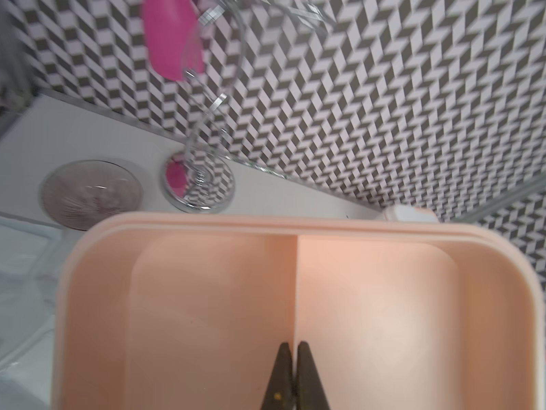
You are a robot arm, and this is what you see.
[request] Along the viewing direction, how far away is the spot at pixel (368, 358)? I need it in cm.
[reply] ~10.6 cm.
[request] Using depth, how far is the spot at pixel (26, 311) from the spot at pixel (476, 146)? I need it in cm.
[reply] ~91.3 cm.
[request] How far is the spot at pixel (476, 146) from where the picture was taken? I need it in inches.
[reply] ~22.1 in.
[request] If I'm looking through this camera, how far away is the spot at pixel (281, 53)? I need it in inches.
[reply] ~16.2 in.
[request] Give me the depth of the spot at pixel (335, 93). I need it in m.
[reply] ~0.467 m.
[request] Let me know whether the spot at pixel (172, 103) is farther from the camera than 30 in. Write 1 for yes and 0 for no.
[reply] 0
